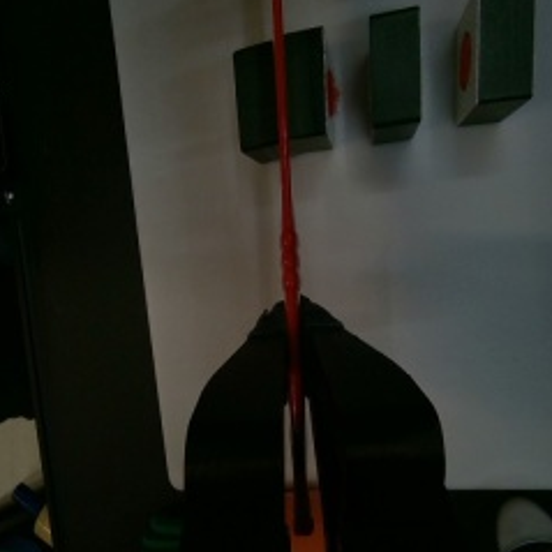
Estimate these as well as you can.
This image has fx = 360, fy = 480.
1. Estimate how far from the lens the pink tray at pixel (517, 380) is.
pink tray not found
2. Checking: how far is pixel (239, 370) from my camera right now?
92 millimeters
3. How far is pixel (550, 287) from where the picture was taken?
181 millimeters
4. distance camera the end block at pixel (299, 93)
161 millimeters
